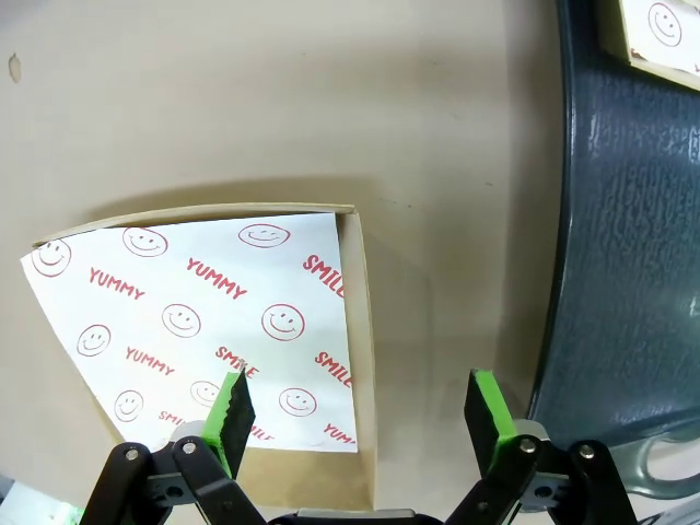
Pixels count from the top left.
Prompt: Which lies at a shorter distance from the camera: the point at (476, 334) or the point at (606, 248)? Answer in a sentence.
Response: The point at (606, 248) is closest.

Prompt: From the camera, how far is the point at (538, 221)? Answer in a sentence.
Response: The depth is 137 mm.

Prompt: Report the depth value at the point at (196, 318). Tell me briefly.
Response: About 156 mm.

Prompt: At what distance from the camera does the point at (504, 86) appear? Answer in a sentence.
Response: It's roughly 118 mm from the lens.

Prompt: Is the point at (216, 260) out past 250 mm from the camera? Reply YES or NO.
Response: NO

